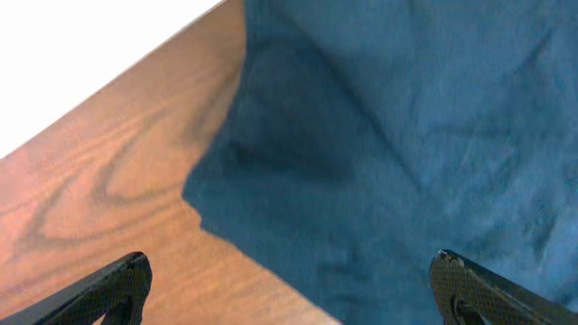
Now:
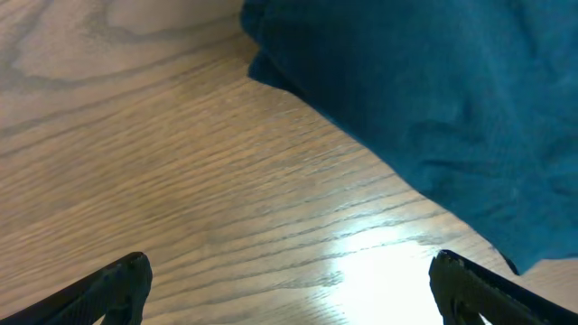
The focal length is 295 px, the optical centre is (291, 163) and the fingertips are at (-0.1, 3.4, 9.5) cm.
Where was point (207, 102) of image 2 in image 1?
[178, 246]
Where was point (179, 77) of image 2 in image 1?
[157, 227]
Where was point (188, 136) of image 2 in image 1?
[164, 275]
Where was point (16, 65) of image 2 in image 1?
[41, 230]
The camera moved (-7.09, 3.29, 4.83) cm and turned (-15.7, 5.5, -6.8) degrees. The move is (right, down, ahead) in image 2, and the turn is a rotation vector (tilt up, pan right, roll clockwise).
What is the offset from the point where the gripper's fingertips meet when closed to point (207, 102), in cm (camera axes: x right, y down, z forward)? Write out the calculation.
Match in image 1: (178, 246)
Lens distortion: small
Corrected for the turn = (178, 246) rotated by (15.7, -5.5, 6.8) degrees = (144, 149)
Parallax in x = 144 - 207 = -63 px
Pixels from centre = 144 - 291 = -147 px
Depth = (focal length · move right - pixels from centre · move ahead) / parallax = (295 · (-7.09) - (-147) · 4.83) / (-63) = (-2091.55 - (-710.01)) / (-63) = -1381.54 / (-63) = 21.9 cm
Right of the camera = (x - centre x) · depth / focal length = (207 - 291) · 21.9 / 295 = -6.2 cm
Down from the camera = (y - centre y) · depth / focal length = (102 - 163) · 21.9 / 295 = -4.5 cm
Offset = (right, down, depth) - fingertips = (-6.2, -4.5, 21.9) - (-0.1, 3.4, 9.5) = (-6.1, -7.9, 12.4) cm
Is that point where the fingertips would close? no
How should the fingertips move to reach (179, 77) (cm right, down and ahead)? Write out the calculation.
Match in image 1: (157, 227)
Lens distortion: small
Corrected for the turn = (157, 227) rotated by (15.7, -5.5, 6.8) degrees = (121, 128)
Parallax in x = 121 - 179 = -58 px
Pixels from centre = 121 - 291 = -170 px
Depth = (focal length · move right - pixels from centre · move ahead) / parallax = (295 · (-7.09) - (-170) · 4.83) / (-58) = (-2091.55 - (-821.1)) / (-58) = -1270.45 / (-58) = 21.9 cm
Right of the camera = (x - centre x) · depth / focal length = (179 - 291) · 21.9 / 295 = -8.3 cm
Down from the camera = (y - centre y) · depth / focal length = (77 - 163) · 21.9 / 295 = -6.4 cm
Offset = (right, down, depth) - fingertips = (-8.3, -6.4, 21.9) - (-0.1, 3.4, 9.5) = (-8.2, -9.8, 12.4) cm
Is that point where the fingertips would close? no
